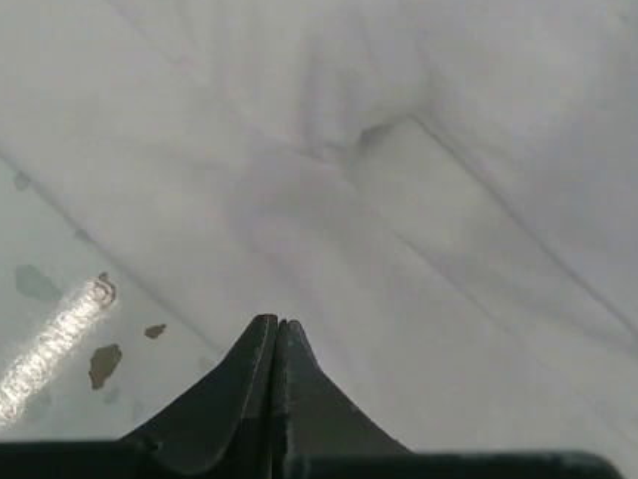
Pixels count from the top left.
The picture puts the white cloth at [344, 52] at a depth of 0.239 m.
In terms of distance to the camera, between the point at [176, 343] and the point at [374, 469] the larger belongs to the point at [176, 343].
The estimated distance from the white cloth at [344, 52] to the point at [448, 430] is 0.170 m.
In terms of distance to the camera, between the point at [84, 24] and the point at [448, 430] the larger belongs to the point at [448, 430].
